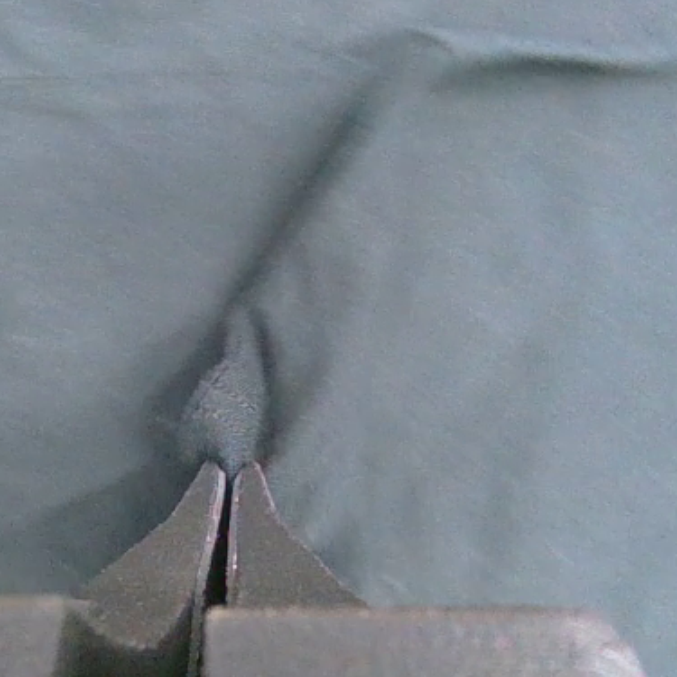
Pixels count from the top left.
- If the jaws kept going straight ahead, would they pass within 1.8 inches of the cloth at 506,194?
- No
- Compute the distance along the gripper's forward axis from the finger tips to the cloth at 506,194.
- About 7.4 centimeters.
